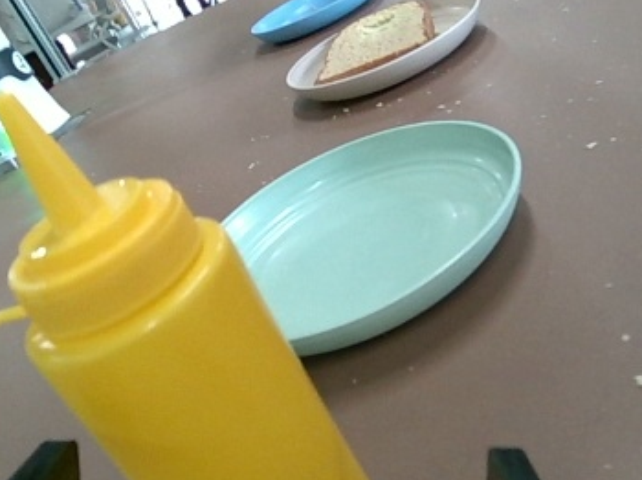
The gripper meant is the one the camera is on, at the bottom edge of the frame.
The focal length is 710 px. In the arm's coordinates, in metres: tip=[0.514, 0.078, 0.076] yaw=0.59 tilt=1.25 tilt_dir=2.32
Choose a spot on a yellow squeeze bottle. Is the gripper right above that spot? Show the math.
Yellow squeeze bottle: pixel (154, 334)
Going straight down, the gripper lands at: (290, 463)
Offset right in the picture ≈ -0.001 m
Offset up in the picture ≈ -0.012 m (measured parallel to the ground, though from here the point appears above the landing spot)
Picture right, in the arm's axes = (cos(yaw), sin(yaw)) = (cos(0.59), sin(0.59)) = (0.831, 0.556)
Picture up, in the arm's axes = (-sin(yaw), cos(yaw)) = (-0.556, 0.831)
Move = offset right × picture right + offset up × picture up = -0.001 × (0.831, 0.556) + (-0.012) × (-0.556, 0.831) = (0.006, -0.011) m
Goal = tip + move = (0.514, 0.078) + (0.006, -0.011) = (0.520, 0.067) m
Distance to move = √(0.006² + (-0.011)²) = 0.013 m
Lined up (within 0.02 m)? 0.013 < 0.02, so yes
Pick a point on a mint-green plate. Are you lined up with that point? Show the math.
Mint-green plate: pixel (365, 233)
Going straight down, the gripper lands at: (290, 463)
Offset right in the picture ≈ -0.004 m
Offset up in the picture ≈ 0.235 m
Picture right, in the arm's axes = (cos(yaw), sin(yaw)) = (cos(0.59), sin(0.59)) = (0.831, 0.556)
Picture up, in the arm's axes = (-sin(yaw), cos(yaw)) = (-0.556, 0.831)
Move = offset right × picture right + offset up × picture up = -0.004 × (0.831, 0.556) + 0.235 × (-0.556, 0.831) = (-0.134, 0.193) m
Goal = tip + move = (0.514, 0.078) + (-0.134, 0.193) = (0.380, 0.271) m
Distance to move = √((-0.134)² + 0.193²) = 0.235 m
Lined up (within 0.02 m)? 0.235 ≥ 0.02, so no
